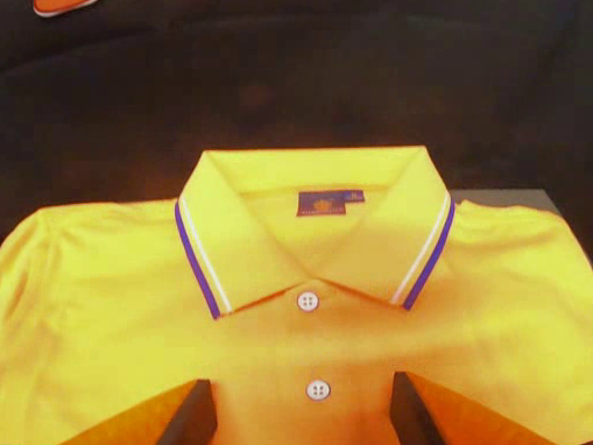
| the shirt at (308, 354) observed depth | 0.164 m |
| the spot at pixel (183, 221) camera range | 0.238 m |
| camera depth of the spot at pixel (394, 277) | 0.187 m |
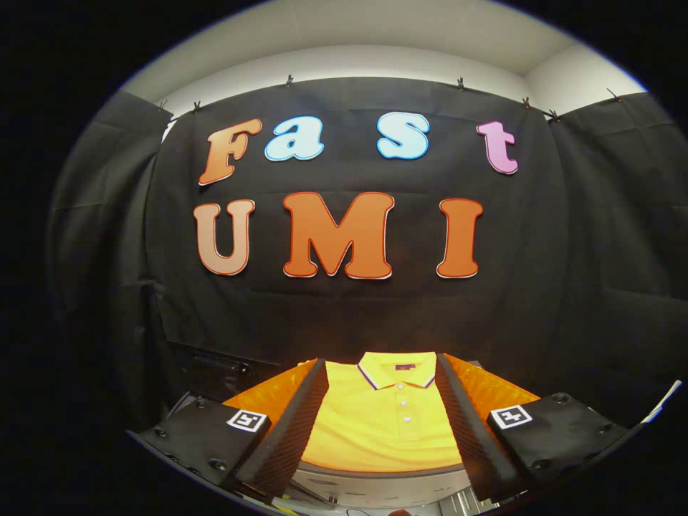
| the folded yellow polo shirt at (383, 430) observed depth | 0.247 m |
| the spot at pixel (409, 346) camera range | 0.803 m |
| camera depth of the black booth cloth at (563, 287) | 0.727 m |
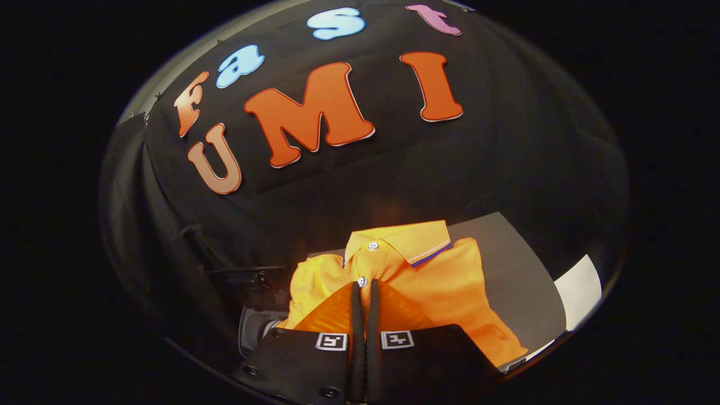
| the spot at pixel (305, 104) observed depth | 0.473 m |
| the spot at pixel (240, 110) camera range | 0.454 m |
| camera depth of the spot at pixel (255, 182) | 0.619 m |
